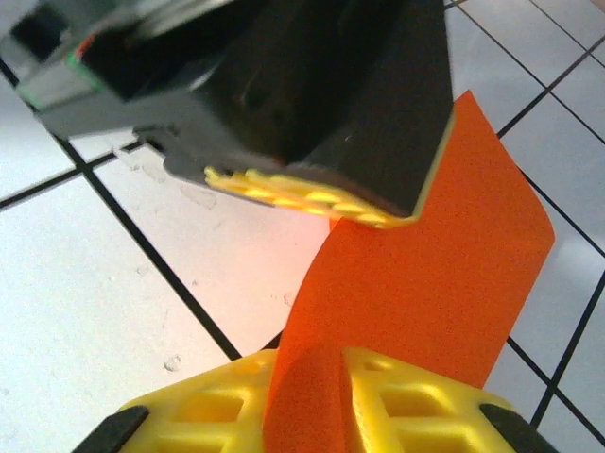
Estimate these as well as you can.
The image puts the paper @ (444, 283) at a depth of 162mm.
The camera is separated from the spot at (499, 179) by 197mm.
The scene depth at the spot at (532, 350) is 174mm.
